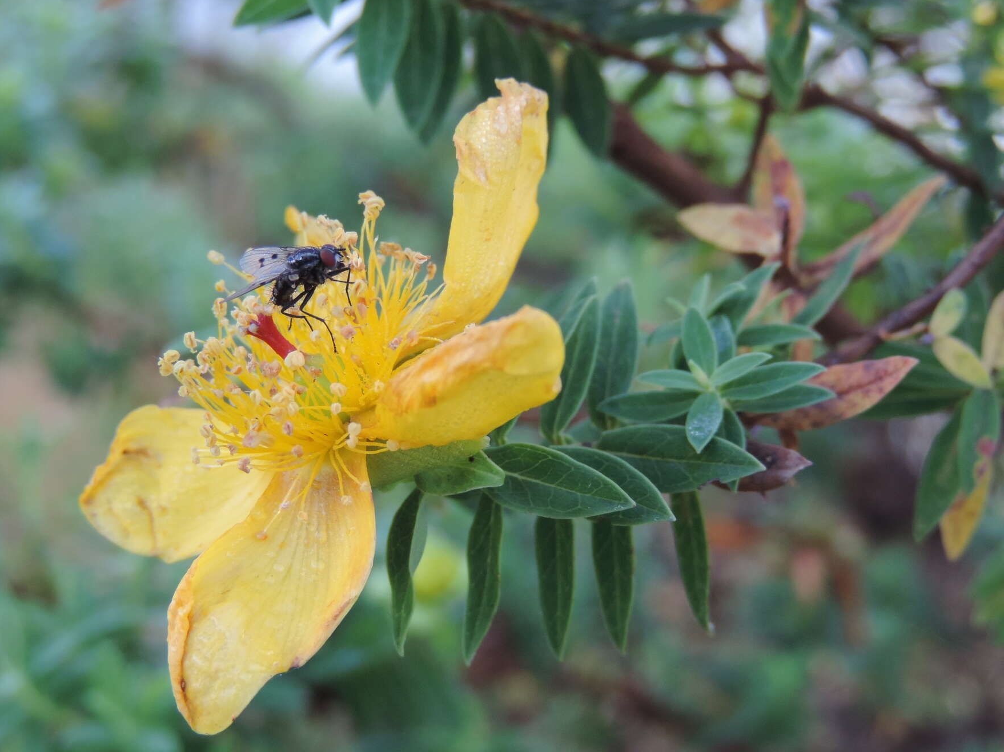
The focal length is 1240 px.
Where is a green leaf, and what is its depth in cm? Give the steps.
Position in the image: (677, 456)
Edge pixels: (598, 442), (758, 471)
Apparent size = sqrt((758 - 598)^2 + (471 - 442)^2) = 163 px
Physical size ≈ 1.0 cm
Distance from the camera = focal length * physical size / apparent size = 1240 * 1.0 / 163 = 7.6 cm
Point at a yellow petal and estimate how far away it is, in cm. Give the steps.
Position in the image: (268, 591)
Edge pixels: (180, 711), (364, 456)
Apparent size = sqrt((364 - 180)^2 + (711 - 456)^2) = 314 px
Physical size ≈ 2.0 cm
Distance from the camera = focal length * physical size / apparent size = 1240 * 2.0 / 314 = 7.9 cm
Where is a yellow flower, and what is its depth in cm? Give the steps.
Position in the image: (328, 421)
Edge pixels: (169, 664), (543, 93)
Apparent size = sqrt((543 - 169)^2 + (664 - 93)^2) = 683 px
Physical size ≈ 4.6 cm
Distance from the camera = focal length * physical size / apparent size = 1240 * 4.6 / 683 = 8.4 cm
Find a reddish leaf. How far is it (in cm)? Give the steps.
Position in the image: (847, 392)
Edge pixels: (747, 424), (918, 361)
Apparent size = sqrt((918 - 747)^2 + (424 - 361)^2) = 182 px
Physical size ≈ 1.1 cm
Distance from the camera = focal length * physical size / apparent size = 1240 * 1.1 / 182 = 7.5 cm
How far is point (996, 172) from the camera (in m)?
0.103
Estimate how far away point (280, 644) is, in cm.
7.8
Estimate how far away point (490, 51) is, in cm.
10.4
